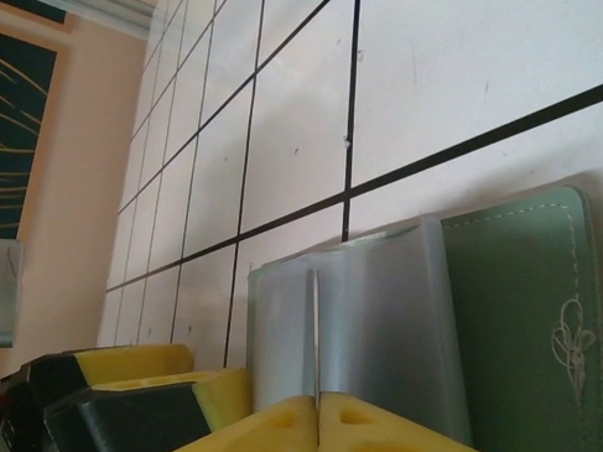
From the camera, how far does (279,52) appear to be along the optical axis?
26.5cm

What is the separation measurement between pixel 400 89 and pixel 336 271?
0.07 meters

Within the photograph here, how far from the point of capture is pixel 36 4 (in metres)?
0.70

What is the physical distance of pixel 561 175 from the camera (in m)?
0.11

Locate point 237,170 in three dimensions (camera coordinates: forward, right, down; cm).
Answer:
(28.5, -3.7, -3.2)

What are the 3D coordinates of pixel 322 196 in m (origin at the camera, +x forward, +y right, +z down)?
(0.195, 0.008, -0.012)

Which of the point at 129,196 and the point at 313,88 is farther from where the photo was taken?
the point at 129,196

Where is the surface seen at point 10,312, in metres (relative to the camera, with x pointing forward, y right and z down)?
(0.183, -0.109, 0.033)

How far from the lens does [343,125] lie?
19.3 centimetres

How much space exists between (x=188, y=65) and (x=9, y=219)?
0.36 m

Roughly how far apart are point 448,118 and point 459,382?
7.5cm

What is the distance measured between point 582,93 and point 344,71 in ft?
0.35

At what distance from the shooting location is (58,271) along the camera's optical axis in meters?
0.64

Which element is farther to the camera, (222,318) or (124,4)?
(124,4)

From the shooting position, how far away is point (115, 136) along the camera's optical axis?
0.70 meters

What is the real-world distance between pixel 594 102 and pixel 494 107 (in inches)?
1.07

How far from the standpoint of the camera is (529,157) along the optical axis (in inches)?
4.56

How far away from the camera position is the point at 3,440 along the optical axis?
0.549 feet

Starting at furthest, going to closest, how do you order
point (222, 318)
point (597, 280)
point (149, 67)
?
1. point (149, 67)
2. point (222, 318)
3. point (597, 280)

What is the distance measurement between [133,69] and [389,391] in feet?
2.40

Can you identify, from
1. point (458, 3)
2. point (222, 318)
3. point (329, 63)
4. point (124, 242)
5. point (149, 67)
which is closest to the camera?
point (458, 3)

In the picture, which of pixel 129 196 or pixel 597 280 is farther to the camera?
pixel 129 196

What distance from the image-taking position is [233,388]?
0.18 meters
